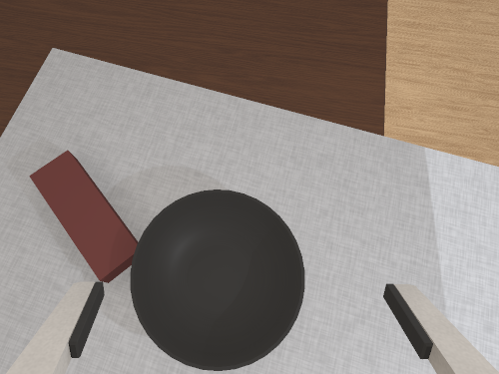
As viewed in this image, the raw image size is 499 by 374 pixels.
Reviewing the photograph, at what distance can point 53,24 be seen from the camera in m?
0.48

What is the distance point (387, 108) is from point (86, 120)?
1286 millimetres

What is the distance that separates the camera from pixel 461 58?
5.145 ft

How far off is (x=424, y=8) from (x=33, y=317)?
6.040ft

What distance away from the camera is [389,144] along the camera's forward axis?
1.483ft

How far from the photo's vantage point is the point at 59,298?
1.221 feet

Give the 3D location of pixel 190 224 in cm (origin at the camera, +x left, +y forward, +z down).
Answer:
(6.3, 38.7, 3.9)

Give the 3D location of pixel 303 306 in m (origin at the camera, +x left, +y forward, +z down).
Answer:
(-0.053, 0.388, 0.120)

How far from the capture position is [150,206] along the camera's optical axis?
0.41m

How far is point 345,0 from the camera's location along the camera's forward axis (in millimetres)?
522

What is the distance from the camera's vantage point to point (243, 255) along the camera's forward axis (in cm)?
39.5

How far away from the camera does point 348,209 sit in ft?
1.39

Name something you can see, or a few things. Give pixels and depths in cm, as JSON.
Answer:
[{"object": "block", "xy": [86, 216], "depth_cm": 36.9}, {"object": "bowl", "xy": [217, 280], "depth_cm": 38.6}]
